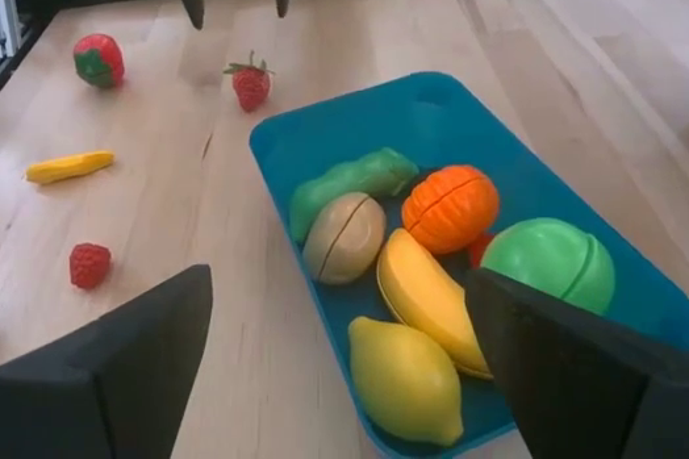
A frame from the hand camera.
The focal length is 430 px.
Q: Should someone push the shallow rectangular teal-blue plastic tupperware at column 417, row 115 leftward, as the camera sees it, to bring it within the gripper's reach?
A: yes
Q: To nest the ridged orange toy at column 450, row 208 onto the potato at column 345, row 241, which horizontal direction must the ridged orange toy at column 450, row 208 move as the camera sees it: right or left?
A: left
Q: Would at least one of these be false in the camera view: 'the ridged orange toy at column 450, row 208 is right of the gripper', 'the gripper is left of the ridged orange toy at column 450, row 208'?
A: no
